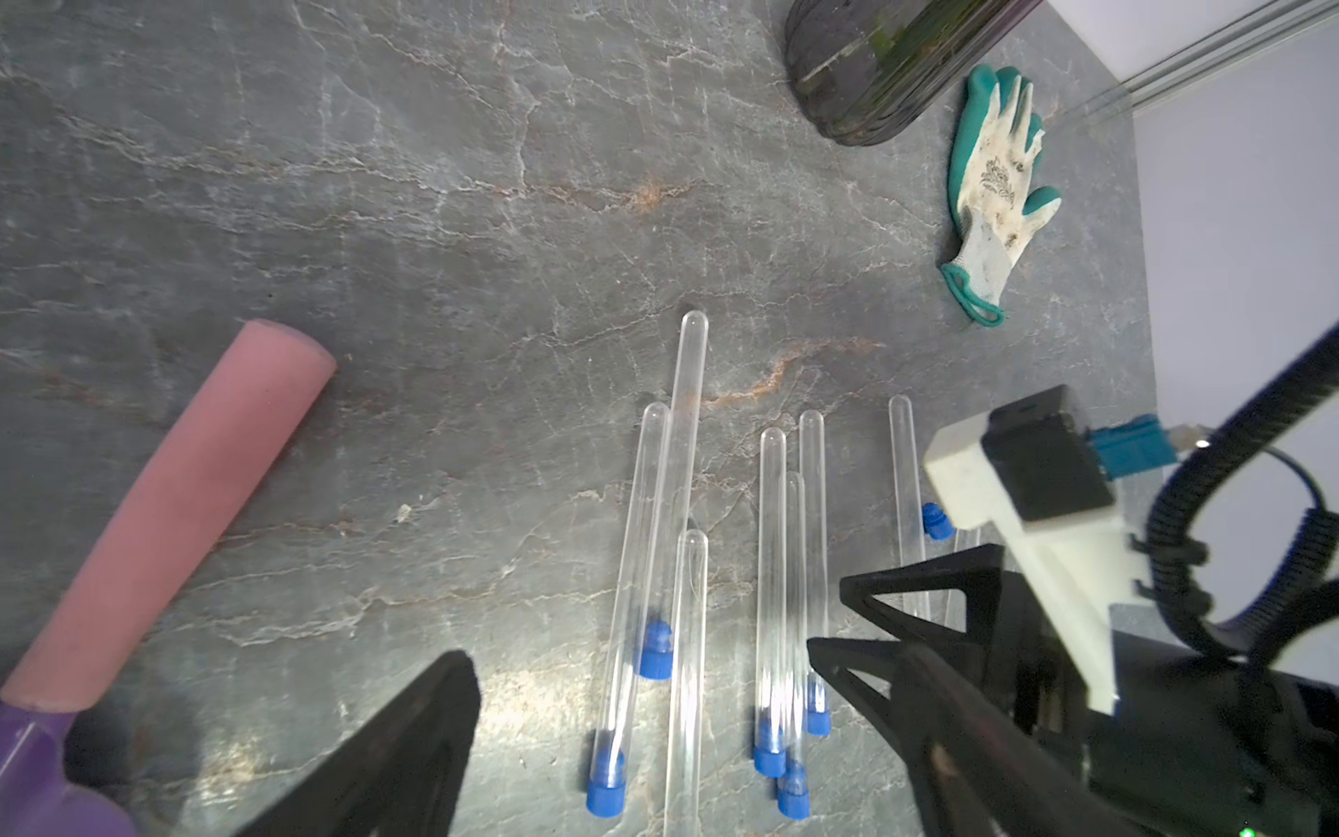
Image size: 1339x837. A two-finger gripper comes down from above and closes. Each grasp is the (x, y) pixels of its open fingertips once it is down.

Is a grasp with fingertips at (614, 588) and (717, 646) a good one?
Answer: No

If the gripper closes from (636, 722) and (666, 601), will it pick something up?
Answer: No

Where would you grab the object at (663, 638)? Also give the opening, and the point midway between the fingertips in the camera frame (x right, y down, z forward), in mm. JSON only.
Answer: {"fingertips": [[596, 624], [702, 681]], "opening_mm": 63, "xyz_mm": [-10, 102, 212]}

